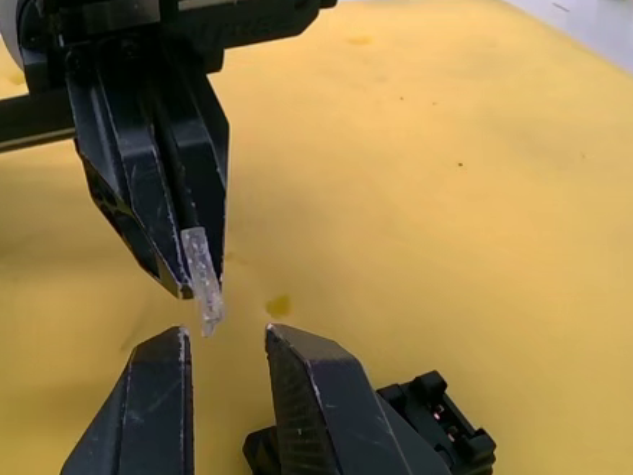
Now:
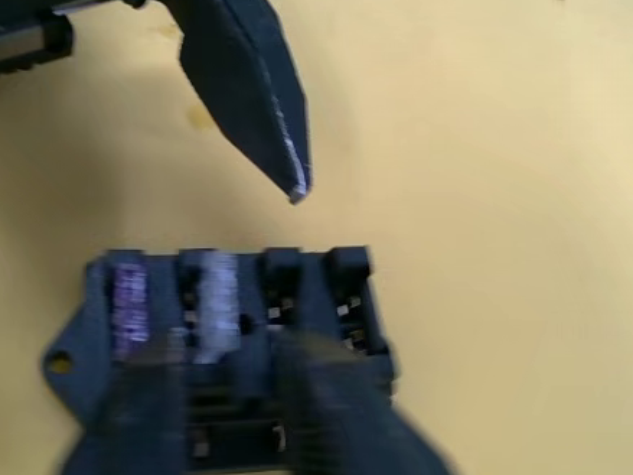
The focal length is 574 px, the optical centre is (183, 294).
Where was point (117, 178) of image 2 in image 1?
[242, 369]
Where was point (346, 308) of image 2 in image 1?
[436, 413]
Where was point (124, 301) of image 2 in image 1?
hidden
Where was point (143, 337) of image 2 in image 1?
hidden
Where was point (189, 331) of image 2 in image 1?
hidden
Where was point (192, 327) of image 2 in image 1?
hidden
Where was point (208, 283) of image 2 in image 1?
hidden
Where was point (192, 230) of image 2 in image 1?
hidden
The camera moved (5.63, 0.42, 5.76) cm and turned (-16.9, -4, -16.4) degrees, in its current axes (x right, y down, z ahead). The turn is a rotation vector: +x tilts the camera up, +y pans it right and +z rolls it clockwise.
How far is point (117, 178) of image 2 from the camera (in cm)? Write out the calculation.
In image 1: (242, 369)
Lens distortion: small
With the camera's turn undone = (242, 369) rotated by (16.9, 4, 16.4) degrees = (283, 220)
Parallax in x = 283 - 117 = 166 px
Pixels from centre = 283 - 183 = 100 px
Depth = (focal length · move right - pixels from centre · move ahead) / parallax = (574 · 5.63 - 100 · 5.76) / 166 = (3231.62 - 576) / 166 = 2655.62 / 166 = 16.0 cm
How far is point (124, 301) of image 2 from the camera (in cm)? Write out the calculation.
In image 1: hidden, so can't triangulate
Depth ≈ 12.7 cm
